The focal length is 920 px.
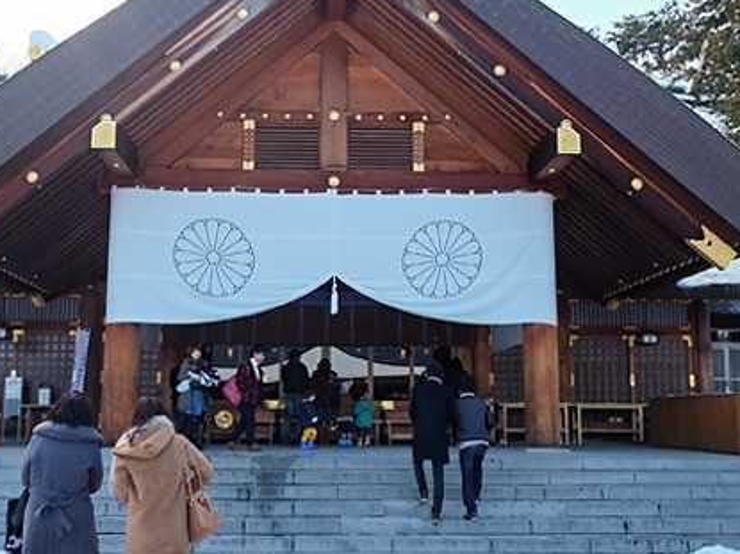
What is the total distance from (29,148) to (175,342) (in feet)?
18.1

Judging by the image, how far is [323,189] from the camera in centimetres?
1182

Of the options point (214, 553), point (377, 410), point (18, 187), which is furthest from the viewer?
point (377, 410)

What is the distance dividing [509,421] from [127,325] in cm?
724

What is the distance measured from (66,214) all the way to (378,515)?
607 centimetres

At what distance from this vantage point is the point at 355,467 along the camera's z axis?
984 cm

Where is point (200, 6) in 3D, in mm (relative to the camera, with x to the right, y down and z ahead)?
(-1790, -2862, 9532)

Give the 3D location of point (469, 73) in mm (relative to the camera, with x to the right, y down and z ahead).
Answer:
(1242, -2544, 11466)

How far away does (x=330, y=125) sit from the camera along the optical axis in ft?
39.4

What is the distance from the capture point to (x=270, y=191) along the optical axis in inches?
460

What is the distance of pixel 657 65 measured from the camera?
96.3 ft

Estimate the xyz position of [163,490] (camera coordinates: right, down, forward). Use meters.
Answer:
(-1.11, 1.14, 4.90)

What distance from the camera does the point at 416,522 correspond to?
888 centimetres

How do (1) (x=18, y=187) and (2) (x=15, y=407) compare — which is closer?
(1) (x=18, y=187)

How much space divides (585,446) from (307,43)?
735 cm

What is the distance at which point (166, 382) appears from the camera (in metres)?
14.3

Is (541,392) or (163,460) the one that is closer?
(163,460)

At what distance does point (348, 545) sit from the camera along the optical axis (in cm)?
855

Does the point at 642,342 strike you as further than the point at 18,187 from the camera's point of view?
Yes

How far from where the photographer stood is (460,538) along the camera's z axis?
342 inches

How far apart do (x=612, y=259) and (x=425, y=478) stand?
578 cm

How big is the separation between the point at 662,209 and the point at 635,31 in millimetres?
19916

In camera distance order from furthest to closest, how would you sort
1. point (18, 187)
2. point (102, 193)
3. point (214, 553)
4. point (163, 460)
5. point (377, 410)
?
1. point (377, 410)
2. point (102, 193)
3. point (18, 187)
4. point (214, 553)
5. point (163, 460)
